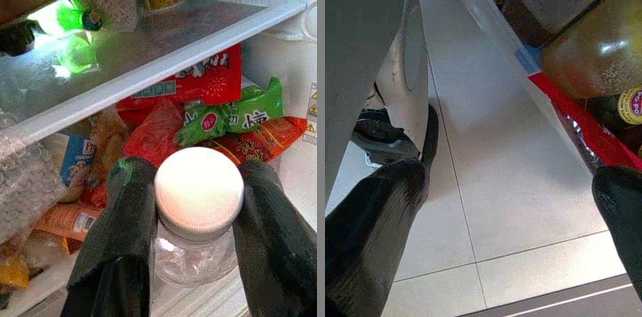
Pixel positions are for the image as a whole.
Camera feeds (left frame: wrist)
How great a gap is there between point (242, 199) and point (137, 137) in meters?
0.30

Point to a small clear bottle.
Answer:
(191,258)

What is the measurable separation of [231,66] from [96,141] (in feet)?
0.72

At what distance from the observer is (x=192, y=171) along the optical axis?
8.5 cm

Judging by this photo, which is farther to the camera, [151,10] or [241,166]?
[151,10]

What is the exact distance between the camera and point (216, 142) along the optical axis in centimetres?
41.6

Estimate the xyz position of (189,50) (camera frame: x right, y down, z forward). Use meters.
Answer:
(0.035, -0.121, 0.298)

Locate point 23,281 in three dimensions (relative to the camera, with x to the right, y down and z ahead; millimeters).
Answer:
(-167, 153, 344)

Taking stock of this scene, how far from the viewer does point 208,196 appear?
8.0cm

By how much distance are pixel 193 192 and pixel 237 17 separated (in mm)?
333

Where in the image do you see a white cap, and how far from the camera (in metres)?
(199, 188), 0.082 metres

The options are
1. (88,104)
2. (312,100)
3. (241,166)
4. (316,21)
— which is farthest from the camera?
(312,100)

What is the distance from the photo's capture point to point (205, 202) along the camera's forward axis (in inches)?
3.12

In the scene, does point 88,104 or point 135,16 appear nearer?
point 88,104

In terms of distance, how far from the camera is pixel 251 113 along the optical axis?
367mm

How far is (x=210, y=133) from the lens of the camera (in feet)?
1.22

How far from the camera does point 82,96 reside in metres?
0.27

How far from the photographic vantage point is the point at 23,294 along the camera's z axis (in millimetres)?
349

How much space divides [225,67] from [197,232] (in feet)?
1.07
